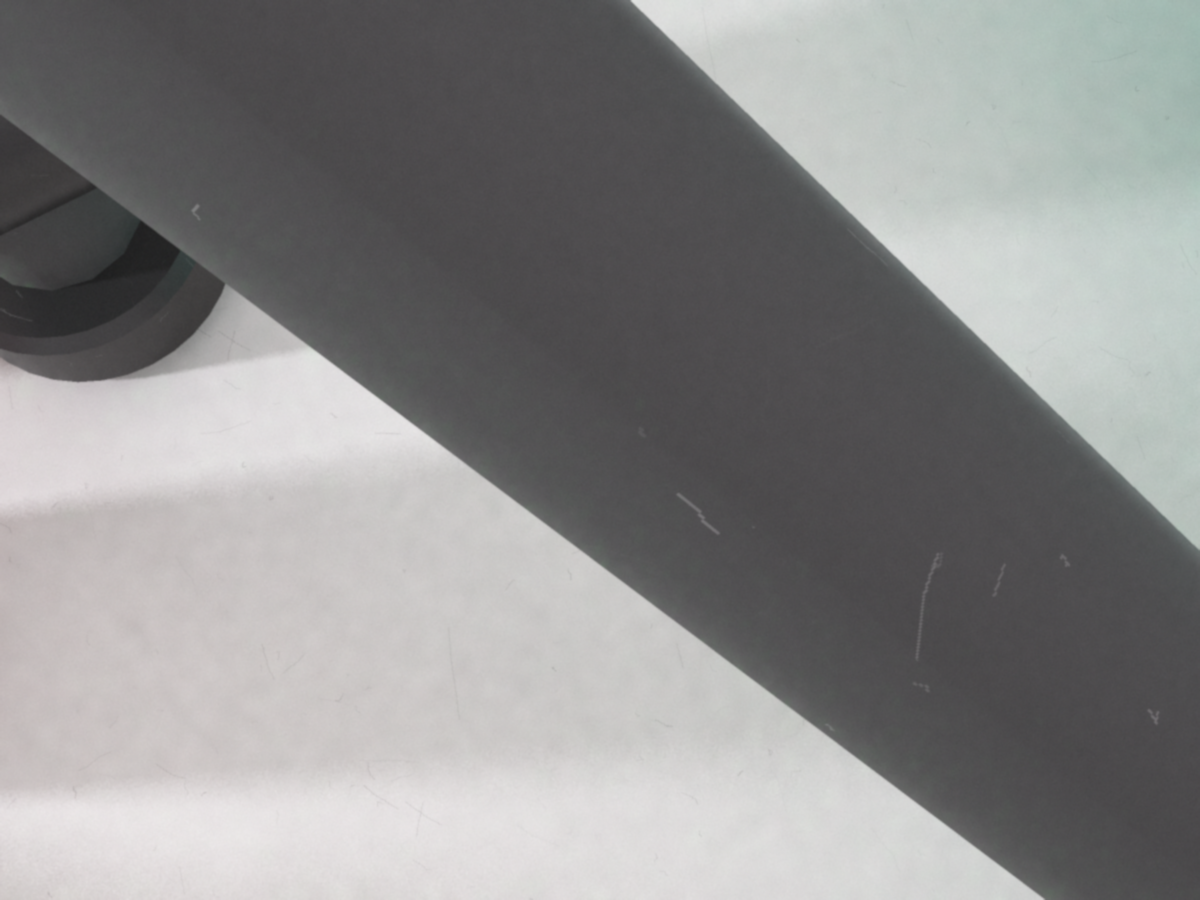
What's the range from the camera to the point at (1174, 408)?
a: 28 inches
b: 16 inches
c: 9 inches
d: 6 inches
b

Estimate the distance from the camera to the point at (312, 286).
a: 5 inches
b: 2 inches
a

For this image, is the camera closer to the point at (722, 71) or not, when compared with the point at (1085, 470)?
a: Yes
b: No
b

Depth estimate for the point at (1006, 208), please.
a: 5 inches
b: 9 inches
c: 17 inches
d: 3 inches
c

the point at (127, 330) or the point at (804, 239) nearer to camera
a: the point at (127, 330)
b: the point at (804, 239)
b

Please estimate how far the point at (1006, 208) lies from the point at (1174, 408).
a: 3 inches
b: 2 inches
a

how far is the point at (722, 71) from the point at (1085, 470) in real life
a: 12 inches
b: 8 inches
a

